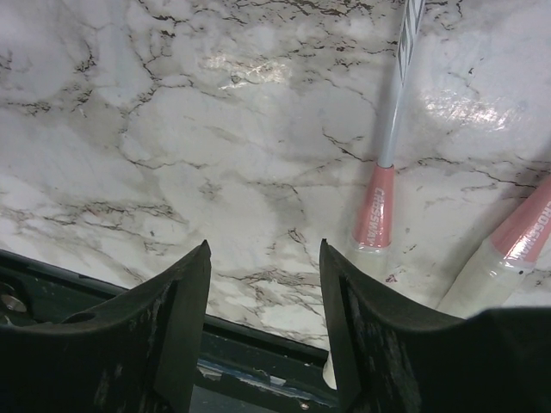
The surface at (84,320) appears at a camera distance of 7.2 cm.
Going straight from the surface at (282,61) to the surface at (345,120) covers 4.0 cm.
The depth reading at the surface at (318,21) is 14.0 cm.
